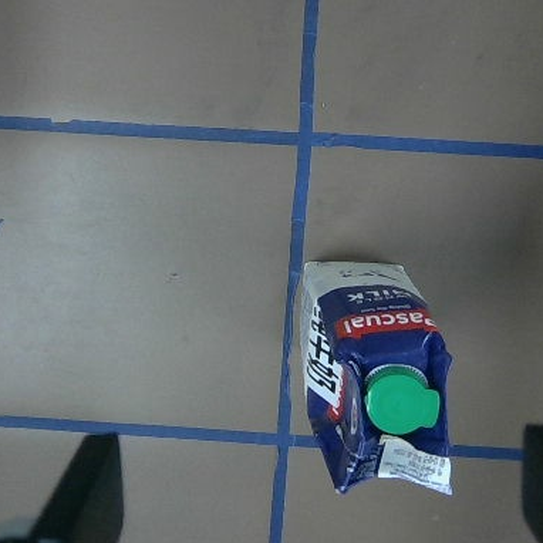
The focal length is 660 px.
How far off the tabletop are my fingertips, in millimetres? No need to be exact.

About 343 mm

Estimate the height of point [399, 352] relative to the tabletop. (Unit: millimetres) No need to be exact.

About 180 mm

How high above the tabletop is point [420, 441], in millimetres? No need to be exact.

About 193 mm

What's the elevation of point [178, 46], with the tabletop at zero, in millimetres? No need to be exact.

About 0 mm

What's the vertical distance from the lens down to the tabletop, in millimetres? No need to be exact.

About 493 mm

